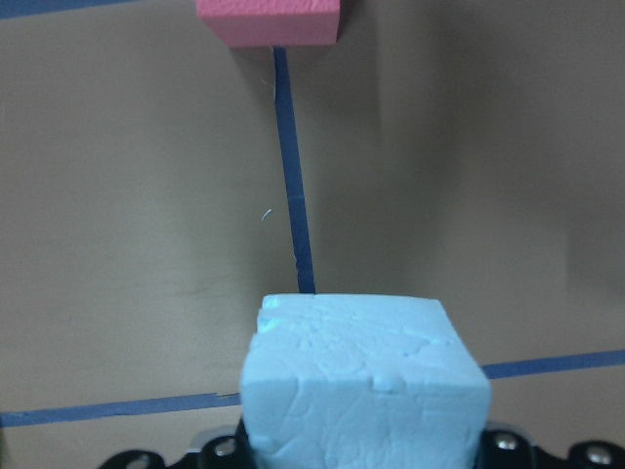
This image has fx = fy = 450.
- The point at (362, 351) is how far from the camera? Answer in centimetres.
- around 12.1 cm
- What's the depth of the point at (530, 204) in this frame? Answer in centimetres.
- around 26.1 cm
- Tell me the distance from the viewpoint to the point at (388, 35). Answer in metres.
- around 0.243 m
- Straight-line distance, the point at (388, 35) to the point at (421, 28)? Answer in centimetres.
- around 1.8 cm
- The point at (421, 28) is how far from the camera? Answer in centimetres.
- around 24.3 cm
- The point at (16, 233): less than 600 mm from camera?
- yes
